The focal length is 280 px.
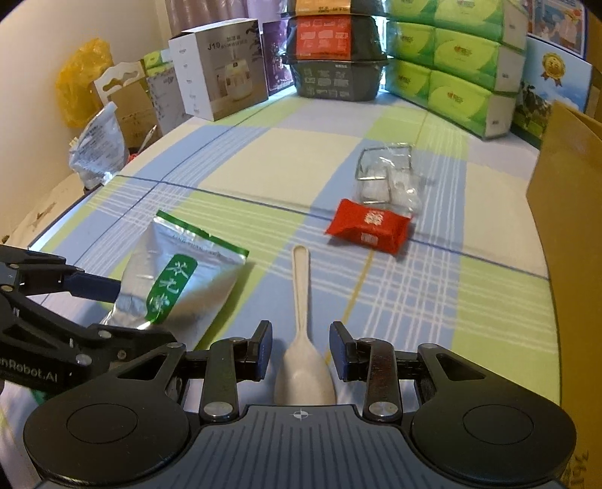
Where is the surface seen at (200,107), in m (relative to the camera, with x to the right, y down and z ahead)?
(-0.189, -0.290, 0.456)

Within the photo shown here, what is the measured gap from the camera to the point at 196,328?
0.172 m

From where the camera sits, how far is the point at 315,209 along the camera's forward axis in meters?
0.262

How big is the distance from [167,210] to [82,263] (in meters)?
0.119

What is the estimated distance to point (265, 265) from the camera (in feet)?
0.729

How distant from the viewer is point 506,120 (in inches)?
13.09

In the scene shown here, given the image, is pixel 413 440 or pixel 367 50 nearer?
pixel 413 440

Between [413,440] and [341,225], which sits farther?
[341,225]

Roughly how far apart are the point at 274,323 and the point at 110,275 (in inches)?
6.86

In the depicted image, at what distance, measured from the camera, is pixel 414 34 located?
13.75 inches

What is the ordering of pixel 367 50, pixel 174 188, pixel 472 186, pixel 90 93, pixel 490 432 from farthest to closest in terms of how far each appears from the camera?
1. pixel 90 93
2. pixel 367 50
3. pixel 174 188
4. pixel 472 186
5. pixel 490 432

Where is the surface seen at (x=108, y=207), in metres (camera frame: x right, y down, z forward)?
(-0.261, -0.072, 0.315)

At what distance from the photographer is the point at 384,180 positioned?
25.5 centimetres

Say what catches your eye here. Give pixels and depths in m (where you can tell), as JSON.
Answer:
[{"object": "red snack packet", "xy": [369, 228], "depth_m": 0.215}, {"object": "cream plastic spoon", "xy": [303, 339], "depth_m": 0.162}, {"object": "wire rack", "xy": [388, 177]}]

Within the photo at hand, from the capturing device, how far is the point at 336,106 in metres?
0.452

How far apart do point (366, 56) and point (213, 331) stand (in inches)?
19.28

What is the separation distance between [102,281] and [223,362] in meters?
0.152

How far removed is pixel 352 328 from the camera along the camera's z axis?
0.587ft
